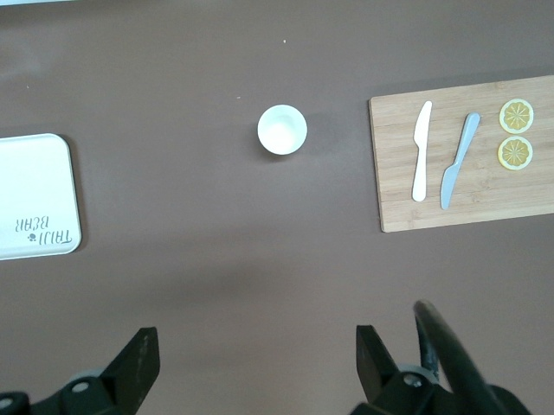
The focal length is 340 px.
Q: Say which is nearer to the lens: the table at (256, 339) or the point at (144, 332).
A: the point at (144, 332)
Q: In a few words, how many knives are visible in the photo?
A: Two knives
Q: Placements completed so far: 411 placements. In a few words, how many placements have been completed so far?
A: 411 placements
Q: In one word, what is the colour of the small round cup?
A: White
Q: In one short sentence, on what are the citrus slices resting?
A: The citrus slices are resting on a wooden cutting board.
